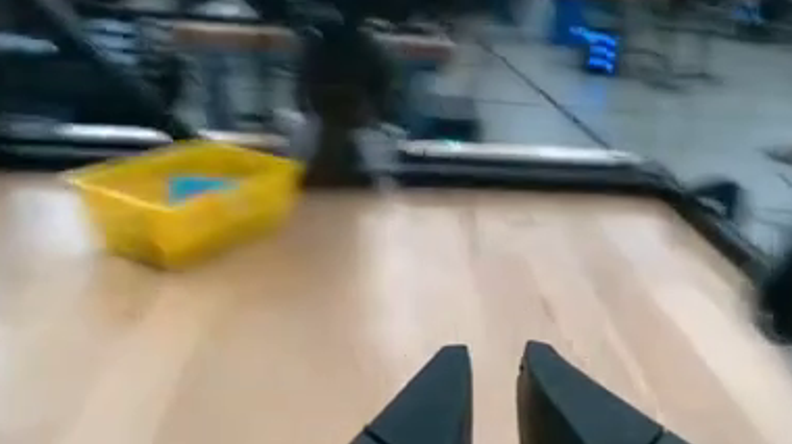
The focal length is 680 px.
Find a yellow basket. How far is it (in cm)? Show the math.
Pixel: (155, 232)
Edge pixels: (96, 227), (301, 172)
Size in the image = √((301 − 96)² + (227 − 172)²) = 212 px
True size ≈ 16.6 cm
Distance from the camera = focal length × true size / size in the image = 680 × 16.6 / 212 = 53.2 cm
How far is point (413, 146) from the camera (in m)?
0.797
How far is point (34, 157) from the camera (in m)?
0.692
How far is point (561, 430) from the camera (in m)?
0.080
